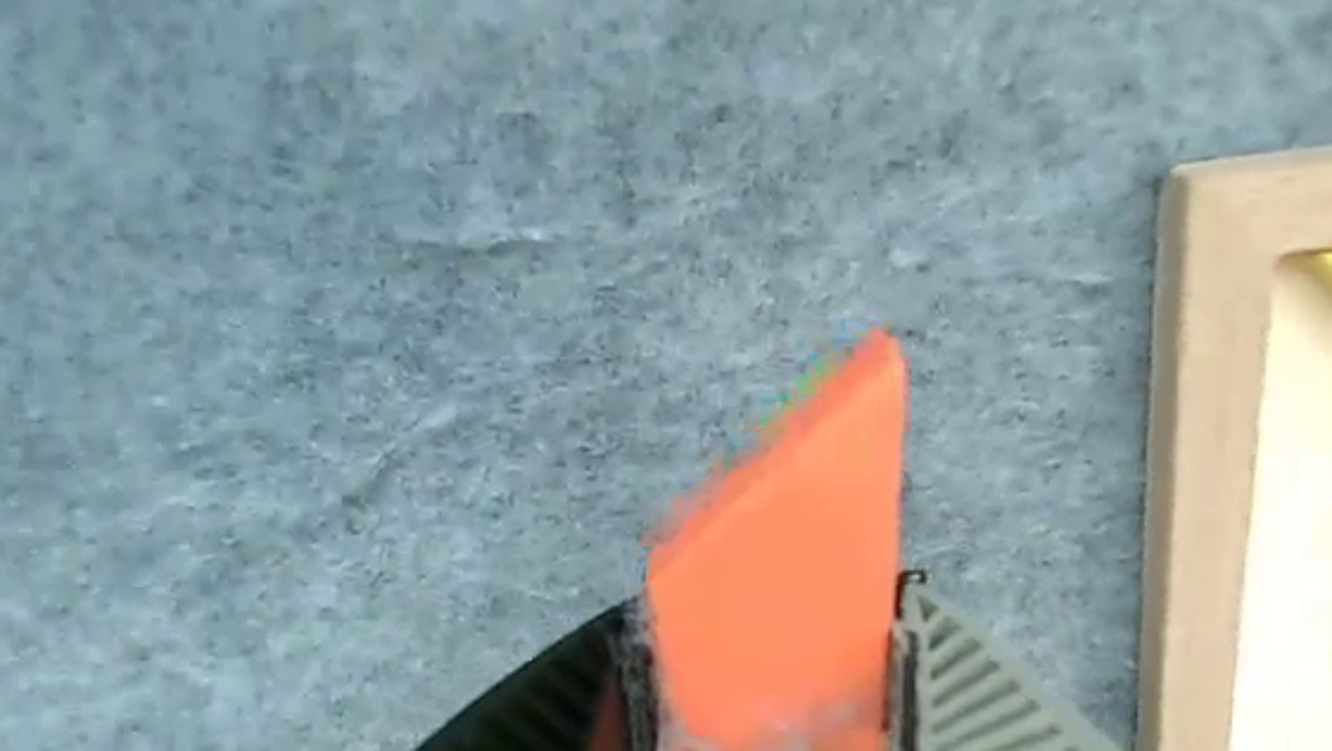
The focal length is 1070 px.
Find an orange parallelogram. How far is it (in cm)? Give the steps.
Location: (772, 588)
Edge pixels: (650, 608), (892, 620)
Apparent size = √((892 − 650)² + (620 − 608)²) = 242 px
True size ≈ 2.6 cm
Depth = focal length × true size ÷ apparent size = 1070 × 2.6 ÷ 242 = 11.5 cm
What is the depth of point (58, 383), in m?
0.137
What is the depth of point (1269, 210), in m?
0.116
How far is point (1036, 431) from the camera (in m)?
0.137
